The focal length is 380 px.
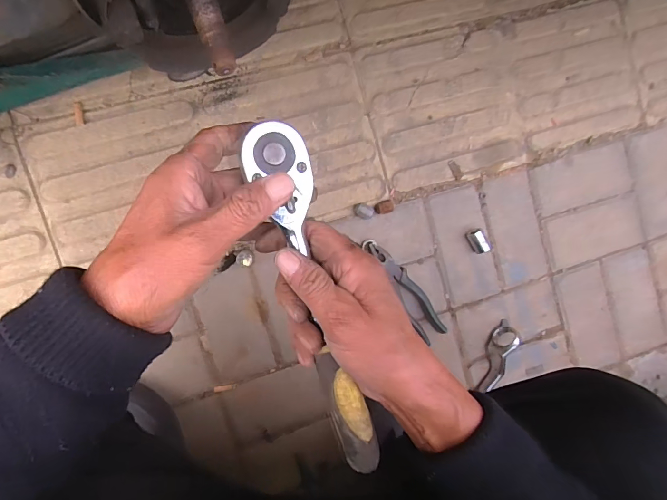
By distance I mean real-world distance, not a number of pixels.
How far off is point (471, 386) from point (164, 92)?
2.244 ft

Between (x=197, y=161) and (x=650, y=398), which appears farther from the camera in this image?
(x=650, y=398)

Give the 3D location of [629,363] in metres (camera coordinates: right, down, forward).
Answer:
(0.562, 0.216, 0.735)

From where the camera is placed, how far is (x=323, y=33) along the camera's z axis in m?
0.59

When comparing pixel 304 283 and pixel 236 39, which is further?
pixel 236 39

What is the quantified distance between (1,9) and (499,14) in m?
0.69

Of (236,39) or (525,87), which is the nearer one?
(236,39)

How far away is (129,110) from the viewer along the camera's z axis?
53.5 cm

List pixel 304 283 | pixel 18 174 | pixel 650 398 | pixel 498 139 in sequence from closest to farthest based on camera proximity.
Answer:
pixel 304 283
pixel 650 398
pixel 18 174
pixel 498 139

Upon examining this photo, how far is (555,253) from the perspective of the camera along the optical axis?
678mm

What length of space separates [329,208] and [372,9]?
322 mm

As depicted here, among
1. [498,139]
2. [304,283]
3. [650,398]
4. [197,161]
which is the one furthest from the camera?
[498,139]

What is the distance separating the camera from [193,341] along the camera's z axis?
22.34 inches

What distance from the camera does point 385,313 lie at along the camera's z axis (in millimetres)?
225

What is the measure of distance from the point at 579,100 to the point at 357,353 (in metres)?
0.68

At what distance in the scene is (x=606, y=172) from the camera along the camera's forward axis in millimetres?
683

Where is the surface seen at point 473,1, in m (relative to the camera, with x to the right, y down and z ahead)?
(0.230, -0.410, 0.630)

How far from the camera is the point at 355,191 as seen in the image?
0.60 m

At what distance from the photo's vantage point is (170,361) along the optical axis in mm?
558

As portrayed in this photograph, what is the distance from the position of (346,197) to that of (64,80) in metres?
0.40

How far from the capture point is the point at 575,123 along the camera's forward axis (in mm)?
662

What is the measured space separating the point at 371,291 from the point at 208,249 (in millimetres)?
100

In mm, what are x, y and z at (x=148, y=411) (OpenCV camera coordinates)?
(-254, 221, 510)
